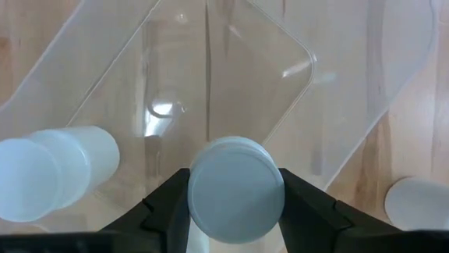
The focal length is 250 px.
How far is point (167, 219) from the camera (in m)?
0.066
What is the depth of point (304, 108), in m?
0.186
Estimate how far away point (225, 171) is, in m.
0.090
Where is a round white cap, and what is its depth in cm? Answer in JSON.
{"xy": [16, 172], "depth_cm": 10.3}
